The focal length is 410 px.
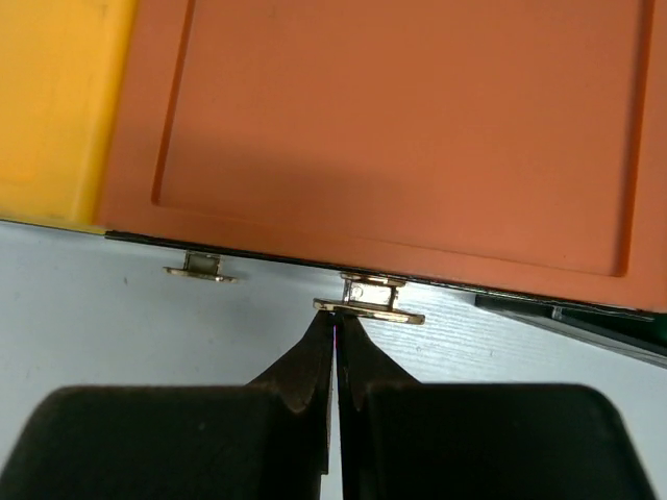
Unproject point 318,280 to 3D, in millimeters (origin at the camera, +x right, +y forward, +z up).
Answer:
(-13, 262, -18)

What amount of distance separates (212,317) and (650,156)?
23.1cm

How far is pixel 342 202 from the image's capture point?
114 millimetres

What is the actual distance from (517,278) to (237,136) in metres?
0.09

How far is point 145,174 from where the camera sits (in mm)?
112

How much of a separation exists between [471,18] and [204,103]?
0.08 metres

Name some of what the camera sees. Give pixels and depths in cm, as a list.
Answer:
- orange box (396, 125): 11.6 cm
- flat brass handle (377, 310): 13.7 cm

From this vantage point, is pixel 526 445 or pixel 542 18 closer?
pixel 526 445

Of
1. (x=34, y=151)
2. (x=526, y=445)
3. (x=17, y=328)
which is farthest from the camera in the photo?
(x=17, y=328)

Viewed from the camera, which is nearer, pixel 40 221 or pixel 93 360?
pixel 40 221

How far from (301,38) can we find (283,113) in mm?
23

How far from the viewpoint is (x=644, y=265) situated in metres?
0.12

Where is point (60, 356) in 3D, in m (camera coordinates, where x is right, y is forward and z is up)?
(-0.172, 0.251, -0.064)

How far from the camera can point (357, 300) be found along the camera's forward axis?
5.38 inches

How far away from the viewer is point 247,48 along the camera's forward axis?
0.380ft

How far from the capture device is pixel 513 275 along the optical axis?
0.375ft

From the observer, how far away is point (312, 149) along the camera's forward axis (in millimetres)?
115

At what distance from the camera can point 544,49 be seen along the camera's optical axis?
0.12 metres
